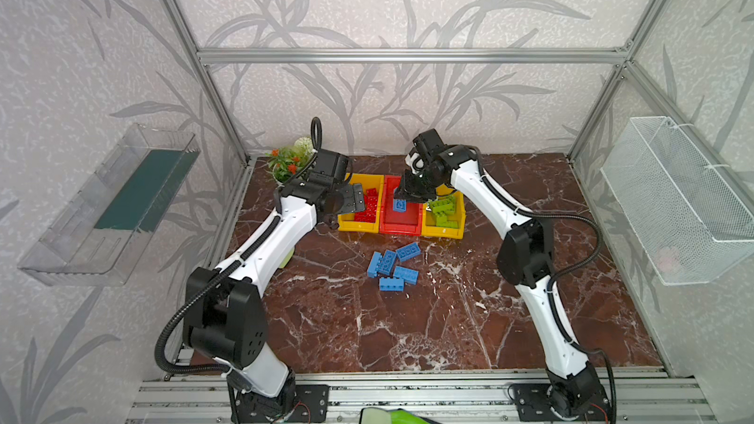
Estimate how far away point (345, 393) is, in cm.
77.5
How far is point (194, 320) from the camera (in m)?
0.456
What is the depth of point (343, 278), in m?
0.939
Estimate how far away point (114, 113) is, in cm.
70.7
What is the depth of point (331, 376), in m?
0.802
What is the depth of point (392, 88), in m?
1.071
